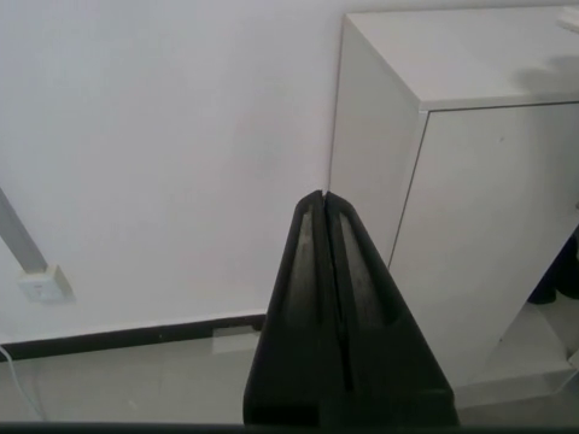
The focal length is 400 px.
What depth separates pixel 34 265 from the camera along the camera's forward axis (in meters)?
0.842

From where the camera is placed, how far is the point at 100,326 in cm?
103.8

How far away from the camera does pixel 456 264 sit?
1.926 feet

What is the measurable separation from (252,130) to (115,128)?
9.15 inches

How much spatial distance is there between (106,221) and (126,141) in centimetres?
20.0

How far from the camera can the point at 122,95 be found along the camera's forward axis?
62.9 centimetres

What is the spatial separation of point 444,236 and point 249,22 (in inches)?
16.48

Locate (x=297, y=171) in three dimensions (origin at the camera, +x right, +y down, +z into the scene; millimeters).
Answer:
(16, -90, 786)

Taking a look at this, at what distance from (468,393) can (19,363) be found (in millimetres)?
1202

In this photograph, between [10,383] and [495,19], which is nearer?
[495,19]

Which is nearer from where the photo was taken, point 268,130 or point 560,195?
point 560,195

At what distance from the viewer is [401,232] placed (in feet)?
1.694

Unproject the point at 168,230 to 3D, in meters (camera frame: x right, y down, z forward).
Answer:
(-0.259, 0.030, 0.841)

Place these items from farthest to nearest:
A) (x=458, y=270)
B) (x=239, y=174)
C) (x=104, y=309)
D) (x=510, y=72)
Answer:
(x=104, y=309) → (x=239, y=174) → (x=458, y=270) → (x=510, y=72)

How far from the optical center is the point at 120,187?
0.749 meters

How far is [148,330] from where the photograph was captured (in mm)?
1068

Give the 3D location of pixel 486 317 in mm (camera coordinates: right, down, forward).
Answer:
(362, 185, 714)

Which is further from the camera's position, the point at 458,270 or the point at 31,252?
the point at 31,252

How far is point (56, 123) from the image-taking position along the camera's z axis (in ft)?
2.117

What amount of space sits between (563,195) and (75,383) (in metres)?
1.172

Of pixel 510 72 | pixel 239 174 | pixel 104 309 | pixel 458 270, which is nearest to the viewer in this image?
pixel 510 72

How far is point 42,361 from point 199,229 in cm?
65.2

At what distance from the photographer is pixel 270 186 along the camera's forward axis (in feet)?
2.624
